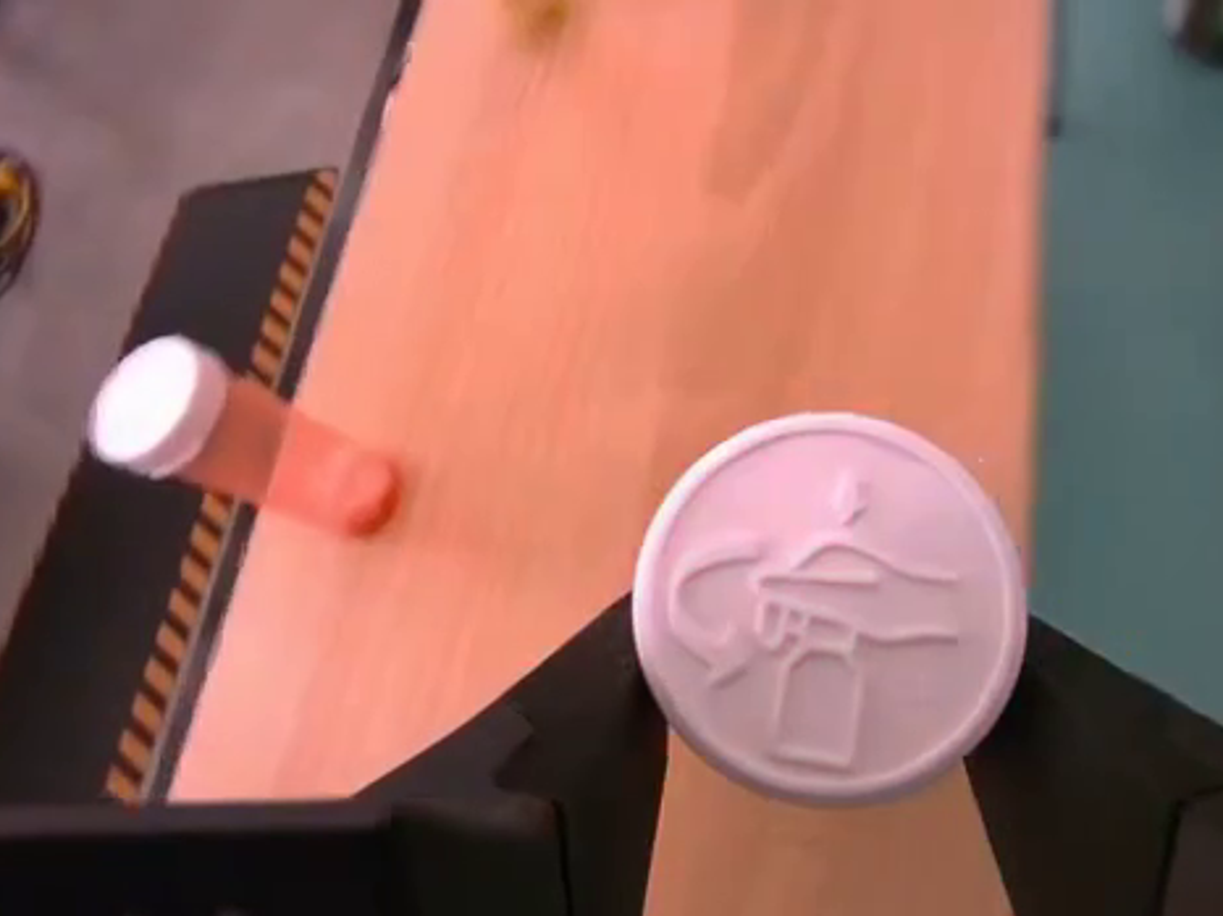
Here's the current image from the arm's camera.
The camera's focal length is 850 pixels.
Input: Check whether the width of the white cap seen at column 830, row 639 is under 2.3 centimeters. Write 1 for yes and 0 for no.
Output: 0
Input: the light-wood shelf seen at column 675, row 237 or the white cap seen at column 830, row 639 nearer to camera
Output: From the camera's viewpoint, the closer of the light-wood shelf seen at column 675, row 237 and the white cap seen at column 830, row 639 is the white cap.
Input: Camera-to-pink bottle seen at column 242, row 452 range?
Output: The distance between the lens and the pink bottle seen at column 242, row 452 is 17.1 centimeters.
